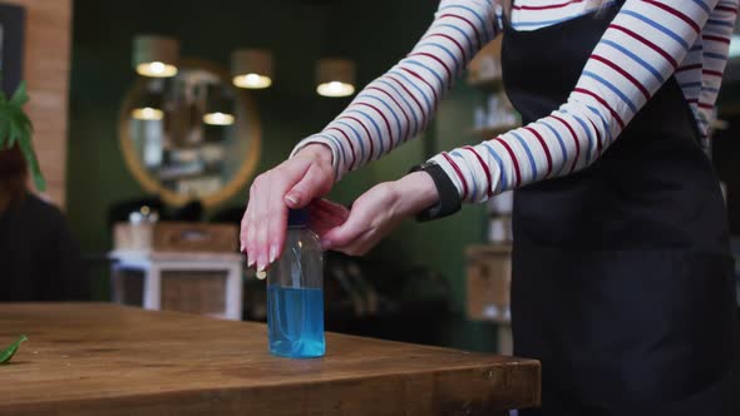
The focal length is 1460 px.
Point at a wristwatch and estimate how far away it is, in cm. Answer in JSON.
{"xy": [443, 191], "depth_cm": 140.5}
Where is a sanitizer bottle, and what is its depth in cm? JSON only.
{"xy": [296, 293], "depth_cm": 146.0}
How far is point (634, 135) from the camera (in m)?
1.590
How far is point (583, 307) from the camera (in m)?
1.598
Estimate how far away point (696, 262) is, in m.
1.551
